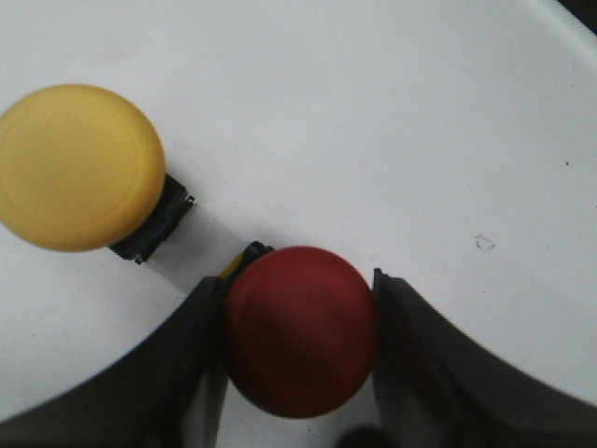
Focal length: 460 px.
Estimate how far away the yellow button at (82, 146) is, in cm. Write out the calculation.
Actual size ≈ 3.7 cm
Edges: (82, 85), (82, 249)
Size in the image = 249 - 85 = 164 px
Distance = focal length × actual size / size in the image = 460 × 3.7 / 164 = 10.4 cm
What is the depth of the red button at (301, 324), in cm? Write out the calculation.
Actual size ≈ 3.8 cm
Edges: (301, 246), (301, 417)
Size in the image = 417 - 246 = 171 px
Distance = focal length × actual size / size in the image = 460 × 3.8 / 171 = 10.2 cm
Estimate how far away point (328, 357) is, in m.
0.103
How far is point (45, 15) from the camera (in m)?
0.181
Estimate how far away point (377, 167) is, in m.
0.195
